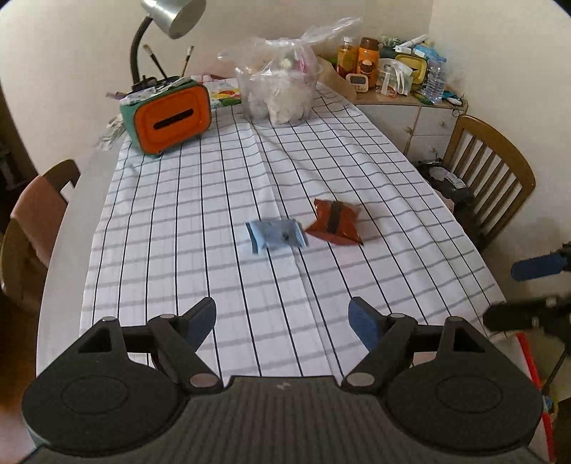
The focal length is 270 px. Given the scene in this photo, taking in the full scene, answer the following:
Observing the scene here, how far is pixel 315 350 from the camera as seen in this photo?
303mm

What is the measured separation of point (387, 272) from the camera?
0.38 metres

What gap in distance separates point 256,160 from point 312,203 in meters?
0.16

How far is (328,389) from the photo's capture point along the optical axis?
56 mm

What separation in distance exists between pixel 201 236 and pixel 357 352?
0.29 meters

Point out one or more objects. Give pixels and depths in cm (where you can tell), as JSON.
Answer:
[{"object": "snack box", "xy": [527, 357]}, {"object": "checked tablecloth", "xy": [213, 199], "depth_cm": 46.2}, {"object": "cluttered cabinet", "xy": [399, 82], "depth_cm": 72.1}, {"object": "orange tissue box", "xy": [171, 119], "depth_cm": 50.7}, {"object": "desk lamp", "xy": [167, 21]}, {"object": "red-brown snack bag", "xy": [335, 221], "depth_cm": 37.1}]

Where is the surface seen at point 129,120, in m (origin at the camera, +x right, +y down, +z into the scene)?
(-0.327, -0.252, 0.463)

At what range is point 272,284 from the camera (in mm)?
361

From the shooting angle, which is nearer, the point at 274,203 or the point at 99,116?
the point at 274,203

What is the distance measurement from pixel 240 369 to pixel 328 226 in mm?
221

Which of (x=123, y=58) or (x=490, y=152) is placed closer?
(x=123, y=58)

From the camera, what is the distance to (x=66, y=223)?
16.55 inches

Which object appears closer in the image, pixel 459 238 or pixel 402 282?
pixel 402 282

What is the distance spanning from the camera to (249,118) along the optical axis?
2.129 ft

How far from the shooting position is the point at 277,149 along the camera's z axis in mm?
559

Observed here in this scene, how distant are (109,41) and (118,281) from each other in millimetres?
820

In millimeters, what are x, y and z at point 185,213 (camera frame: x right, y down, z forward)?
(-168, -42, 440)

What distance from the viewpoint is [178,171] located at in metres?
0.51
